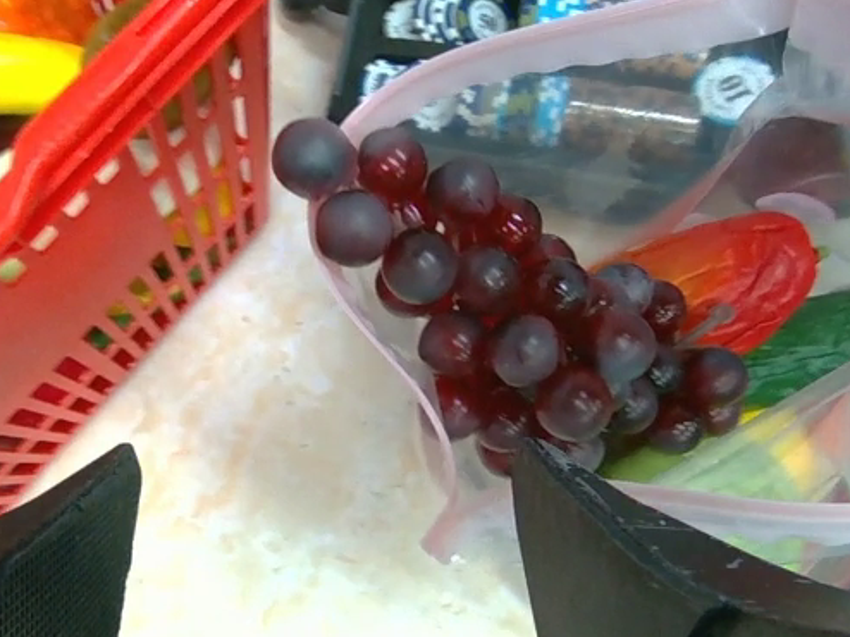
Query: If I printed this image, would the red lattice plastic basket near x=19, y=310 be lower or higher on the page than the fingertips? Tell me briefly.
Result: In the image, the red lattice plastic basket near x=19, y=310 appears higher than the fingertips.
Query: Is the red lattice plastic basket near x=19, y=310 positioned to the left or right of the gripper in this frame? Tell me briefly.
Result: Confirmed: left.
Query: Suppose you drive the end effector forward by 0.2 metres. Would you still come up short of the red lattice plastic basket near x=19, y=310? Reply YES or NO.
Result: NO
